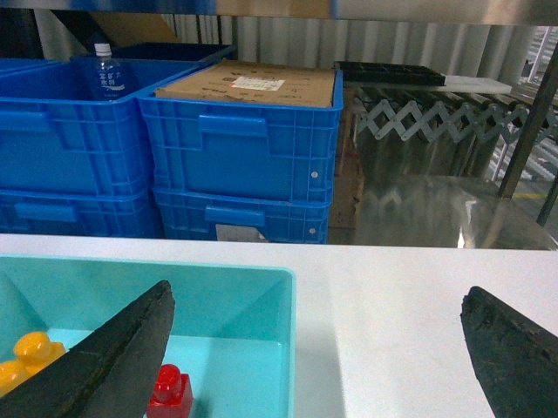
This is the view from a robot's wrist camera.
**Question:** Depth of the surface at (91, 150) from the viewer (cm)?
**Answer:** Close to 54.1 centimetres.

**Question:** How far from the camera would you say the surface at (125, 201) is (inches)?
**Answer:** I'd say 22.9 inches.

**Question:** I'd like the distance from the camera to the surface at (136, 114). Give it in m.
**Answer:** It's roughly 0.552 metres from the lens.

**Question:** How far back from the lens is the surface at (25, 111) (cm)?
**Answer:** Roughly 50.8 centimetres.

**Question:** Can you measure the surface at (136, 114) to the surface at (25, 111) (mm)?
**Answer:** Estimated: 150 millimetres.

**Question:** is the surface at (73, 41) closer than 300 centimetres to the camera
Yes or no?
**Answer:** yes

